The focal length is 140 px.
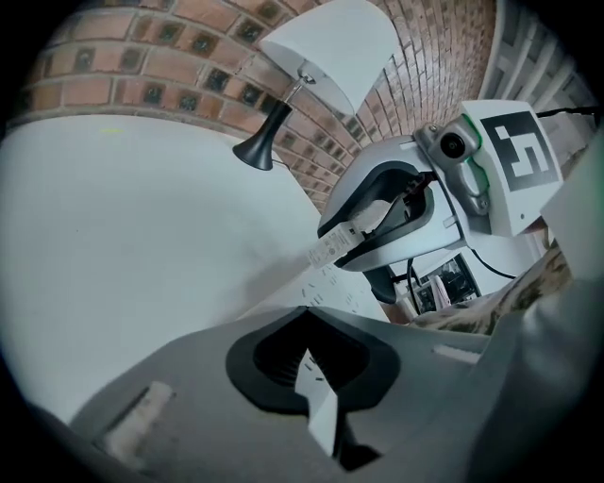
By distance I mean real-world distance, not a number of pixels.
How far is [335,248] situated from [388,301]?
1.311m

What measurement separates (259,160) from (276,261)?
0.223 m

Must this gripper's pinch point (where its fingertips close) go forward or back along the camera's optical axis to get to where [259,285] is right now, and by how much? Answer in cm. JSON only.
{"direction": "forward", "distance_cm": 2.7}

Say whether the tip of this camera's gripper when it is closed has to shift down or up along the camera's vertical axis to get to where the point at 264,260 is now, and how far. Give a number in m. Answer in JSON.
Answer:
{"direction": "up", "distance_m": 0.028}

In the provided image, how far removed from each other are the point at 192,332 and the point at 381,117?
2.679ft

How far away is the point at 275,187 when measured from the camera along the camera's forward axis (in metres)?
0.272

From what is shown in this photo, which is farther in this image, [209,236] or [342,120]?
[342,120]

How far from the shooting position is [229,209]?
0.551ft

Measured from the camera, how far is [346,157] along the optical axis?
0.605m

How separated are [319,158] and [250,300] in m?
0.575

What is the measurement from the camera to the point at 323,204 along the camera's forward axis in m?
0.903

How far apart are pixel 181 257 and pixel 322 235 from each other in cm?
12.3

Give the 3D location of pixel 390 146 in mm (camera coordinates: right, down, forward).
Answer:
(69, -73, 91)

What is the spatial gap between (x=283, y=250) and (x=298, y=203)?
0.464 feet

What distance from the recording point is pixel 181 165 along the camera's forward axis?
0.494 ft

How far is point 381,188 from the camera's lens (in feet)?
0.382

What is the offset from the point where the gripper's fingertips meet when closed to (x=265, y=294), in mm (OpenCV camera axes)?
(-46, 3, 25)

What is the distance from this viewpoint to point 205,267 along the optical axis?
112mm

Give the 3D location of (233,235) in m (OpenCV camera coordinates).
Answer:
(-0.078, -0.004, 0.151)

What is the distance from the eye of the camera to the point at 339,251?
0.102m

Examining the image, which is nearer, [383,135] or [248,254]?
[248,254]

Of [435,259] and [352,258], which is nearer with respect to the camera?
[352,258]

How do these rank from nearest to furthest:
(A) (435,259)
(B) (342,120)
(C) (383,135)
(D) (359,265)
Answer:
(D) (359,265), (B) (342,120), (C) (383,135), (A) (435,259)

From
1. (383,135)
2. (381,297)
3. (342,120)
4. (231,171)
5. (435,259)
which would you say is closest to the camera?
(231,171)

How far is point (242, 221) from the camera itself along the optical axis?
171 mm

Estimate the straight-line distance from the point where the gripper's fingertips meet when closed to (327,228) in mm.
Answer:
63

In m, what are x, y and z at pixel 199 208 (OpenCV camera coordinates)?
(-0.118, -0.035, 0.140)
